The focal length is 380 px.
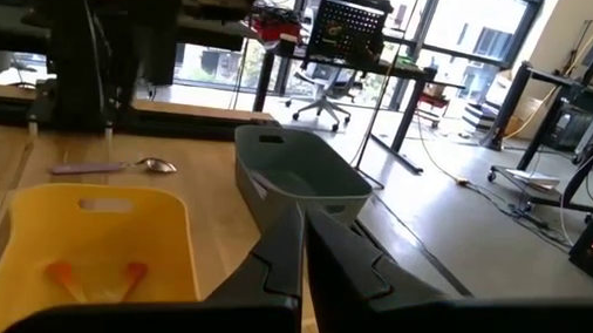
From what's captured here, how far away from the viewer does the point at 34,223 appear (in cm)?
32.0

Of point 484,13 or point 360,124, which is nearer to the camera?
point 360,124

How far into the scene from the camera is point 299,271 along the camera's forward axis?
6.7cm

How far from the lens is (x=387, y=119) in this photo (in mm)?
3897

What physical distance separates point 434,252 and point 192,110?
71.74 inches

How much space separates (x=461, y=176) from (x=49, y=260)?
11.259 feet

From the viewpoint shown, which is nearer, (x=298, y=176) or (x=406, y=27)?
(x=298, y=176)

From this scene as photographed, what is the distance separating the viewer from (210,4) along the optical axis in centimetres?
23.9

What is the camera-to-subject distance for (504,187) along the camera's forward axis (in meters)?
3.34

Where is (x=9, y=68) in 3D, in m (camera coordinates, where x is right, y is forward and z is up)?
(-1.564, 1.941, 0.533)

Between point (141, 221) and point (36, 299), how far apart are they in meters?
0.11

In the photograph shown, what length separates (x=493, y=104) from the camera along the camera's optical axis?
4856 millimetres

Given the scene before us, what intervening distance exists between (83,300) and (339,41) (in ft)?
7.46

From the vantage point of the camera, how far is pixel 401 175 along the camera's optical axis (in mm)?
3064

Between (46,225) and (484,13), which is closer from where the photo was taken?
(46,225)

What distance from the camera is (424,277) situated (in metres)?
1.95

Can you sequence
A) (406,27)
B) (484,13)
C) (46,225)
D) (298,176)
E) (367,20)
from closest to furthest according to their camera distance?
(46,225) → (298,176) → (367,20) → (406,27) → (484,13)

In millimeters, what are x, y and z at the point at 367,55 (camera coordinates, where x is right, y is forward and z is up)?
(461, 2481, 727)

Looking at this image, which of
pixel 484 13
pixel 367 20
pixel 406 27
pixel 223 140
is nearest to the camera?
pixel 223 140

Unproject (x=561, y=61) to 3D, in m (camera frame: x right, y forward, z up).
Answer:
(3.301, 4.814, 1.311)

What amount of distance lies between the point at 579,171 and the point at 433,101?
1.81 meters

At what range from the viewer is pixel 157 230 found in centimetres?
36.7

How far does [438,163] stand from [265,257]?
12.118ft
